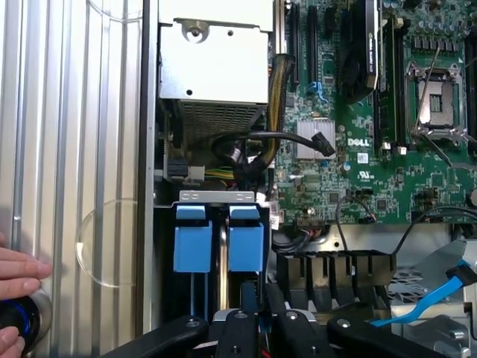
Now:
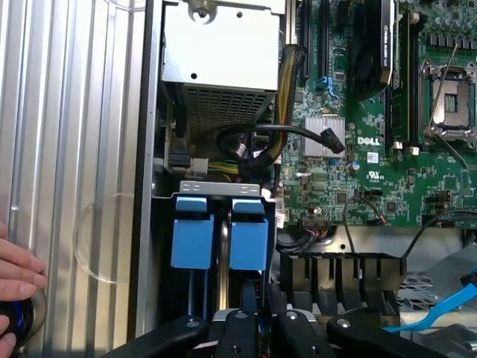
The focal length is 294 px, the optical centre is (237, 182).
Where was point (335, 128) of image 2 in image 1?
[325, 131]
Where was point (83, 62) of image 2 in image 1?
[80, 73]
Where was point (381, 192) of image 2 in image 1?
[372, 190]
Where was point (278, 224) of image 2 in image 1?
[273, 226]
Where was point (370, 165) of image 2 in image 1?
[360, 166]
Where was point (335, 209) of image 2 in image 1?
[328, 208]
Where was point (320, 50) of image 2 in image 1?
[309, 55]
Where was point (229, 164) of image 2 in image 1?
[225, 170]
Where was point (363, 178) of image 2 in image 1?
[354, 178]
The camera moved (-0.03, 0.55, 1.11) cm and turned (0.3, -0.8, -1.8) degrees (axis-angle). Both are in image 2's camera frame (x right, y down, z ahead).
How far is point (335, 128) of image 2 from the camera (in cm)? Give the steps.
Same point in image 1: (325, 131)
Lens distortion: small
With the camera's turn undone = (325, 131) rotated by (-0.3, 0.8, 1.8) degrees = (331, 135)
Shift in y = 135 - 128 = 7 px, too small to triangulate
Estimated depth ≈ 31.2 cm
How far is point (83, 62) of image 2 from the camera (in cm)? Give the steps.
Same point in image 1: (80, 73)
Lens distortion: small
With the camera's turn undone = (80, 73) rotated by (-0.3, 0.8, 1.8) degrees = (89, 71)
Shift in y = 71 - 62 = 9 px, too small to triangulate
Estimated depth ≈ 31.5 cm
